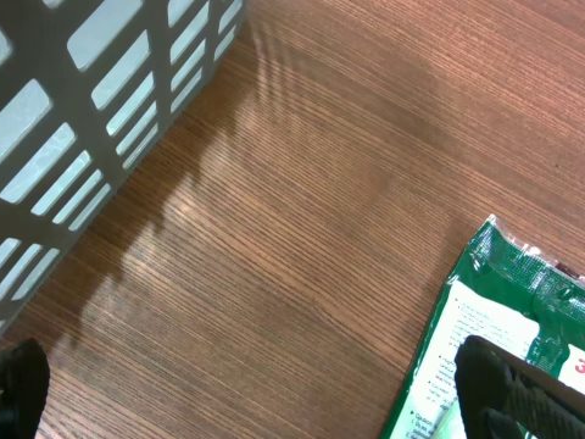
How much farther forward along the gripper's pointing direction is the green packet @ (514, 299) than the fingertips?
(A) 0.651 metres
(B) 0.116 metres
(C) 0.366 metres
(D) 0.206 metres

(B)

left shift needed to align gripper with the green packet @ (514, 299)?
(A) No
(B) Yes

(A)

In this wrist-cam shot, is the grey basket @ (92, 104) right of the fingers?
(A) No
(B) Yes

(A)

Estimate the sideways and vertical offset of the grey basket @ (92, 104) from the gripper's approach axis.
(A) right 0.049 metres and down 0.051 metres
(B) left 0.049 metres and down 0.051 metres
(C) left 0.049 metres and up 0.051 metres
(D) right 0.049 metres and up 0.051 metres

(C)

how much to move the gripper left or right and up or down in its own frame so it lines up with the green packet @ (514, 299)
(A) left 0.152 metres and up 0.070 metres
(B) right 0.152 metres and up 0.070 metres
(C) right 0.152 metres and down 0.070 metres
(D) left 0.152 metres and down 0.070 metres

(C)

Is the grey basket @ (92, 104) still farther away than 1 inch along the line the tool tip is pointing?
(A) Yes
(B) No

(A)

